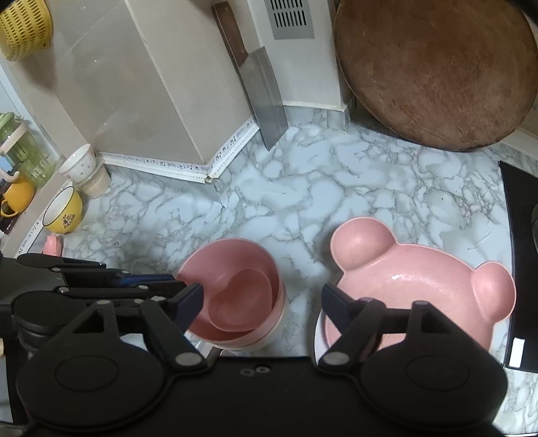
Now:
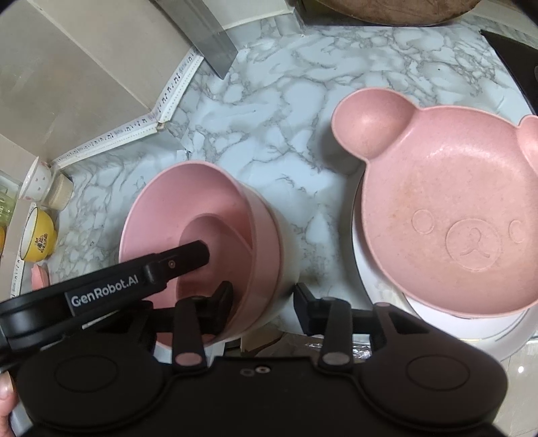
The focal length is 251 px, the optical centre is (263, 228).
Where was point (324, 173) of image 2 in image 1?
[317, 264]
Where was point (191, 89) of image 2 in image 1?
[241, 154]
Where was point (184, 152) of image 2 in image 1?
[220, 206]
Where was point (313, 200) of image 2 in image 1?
[303, 282]
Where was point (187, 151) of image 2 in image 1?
[222, 206]
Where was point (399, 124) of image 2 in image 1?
[381, 248]
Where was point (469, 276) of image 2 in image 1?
hidden
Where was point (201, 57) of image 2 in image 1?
[257, 127]
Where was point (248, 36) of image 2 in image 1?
[301, 118]
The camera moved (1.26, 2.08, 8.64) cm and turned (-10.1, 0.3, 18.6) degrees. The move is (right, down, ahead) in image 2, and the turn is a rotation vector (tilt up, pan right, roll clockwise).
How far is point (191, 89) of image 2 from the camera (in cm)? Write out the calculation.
Match in image 1: (241, 154)
Lens distortion: too large to triangulate
Depth by eye ≈ 31.4 cm
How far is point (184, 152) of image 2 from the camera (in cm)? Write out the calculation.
Match in image 1: (220, 206)
Lens distortion: too large to triangulate
Depth by eye ≈ 32.3 cm
